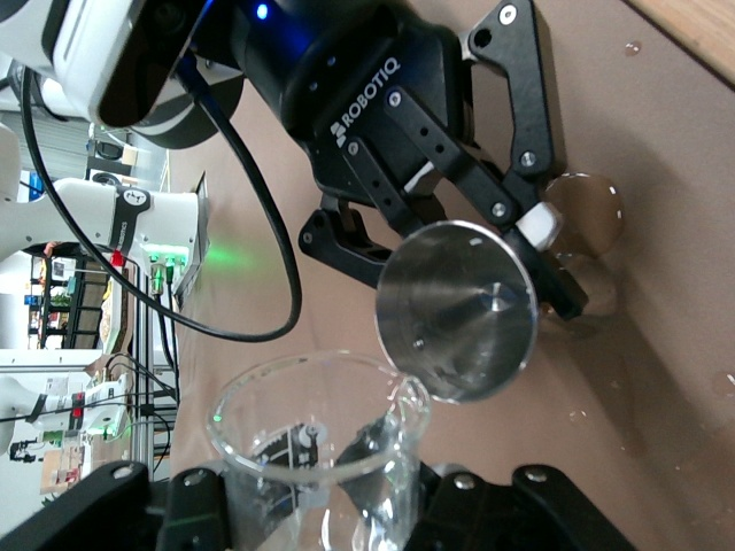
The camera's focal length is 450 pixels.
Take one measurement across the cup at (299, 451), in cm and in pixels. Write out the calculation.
Physical span ≈ 5.2 cm
Endpoints: (218, 451), (416, 451)
Span in pixels = 416 − 218 = 198 px
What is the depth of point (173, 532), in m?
0.088
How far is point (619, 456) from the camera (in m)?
0.199
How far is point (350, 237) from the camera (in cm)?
21.3
